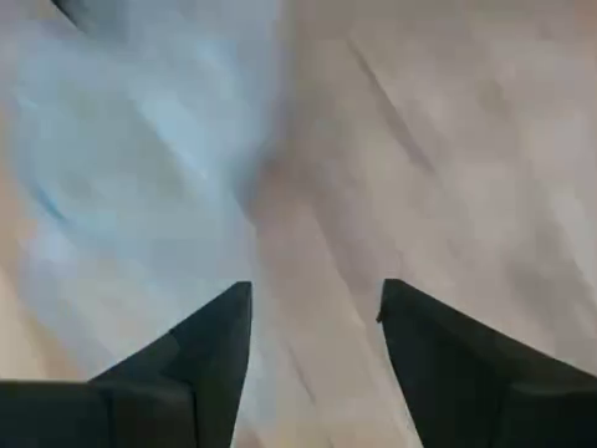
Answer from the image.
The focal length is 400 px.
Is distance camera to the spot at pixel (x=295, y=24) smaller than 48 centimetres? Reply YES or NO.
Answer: YES
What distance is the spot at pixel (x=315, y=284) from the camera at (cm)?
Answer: 24.7
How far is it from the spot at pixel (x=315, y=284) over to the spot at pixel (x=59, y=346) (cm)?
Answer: 16.5
